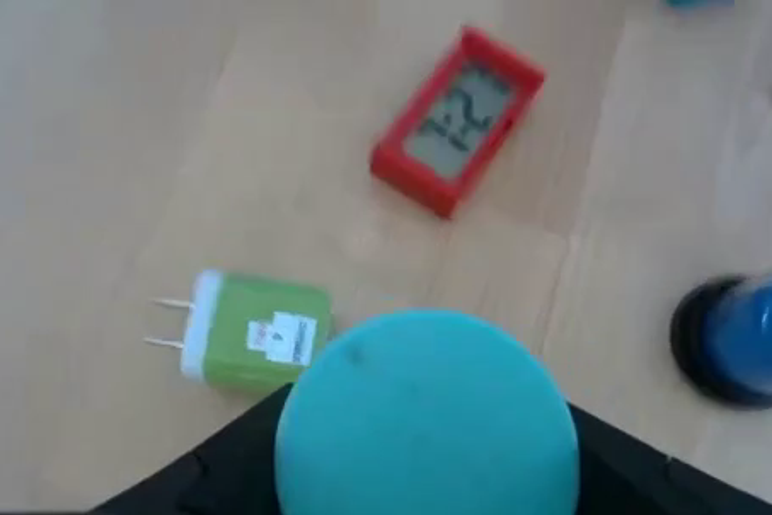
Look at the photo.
To be placed on the teal sand timer at <425, 459>, does the green-and-white plug have to go down or up in the frame?
down
Right or left: which way would the black-capped blue timer at <762, 335> need to move to be horizontally centred in the frame?
left
Which way does the red clock have to go in the picture to reach the black-capped blue timer at <762, 335>? Up or down?
down
The black-capped blue timer at <762, 335> stays put; if you carried the red clock there, would you move it right or left across the image?
right
With the gripper camera view in mind, would the red clock be narrower than 60 mm?
yes
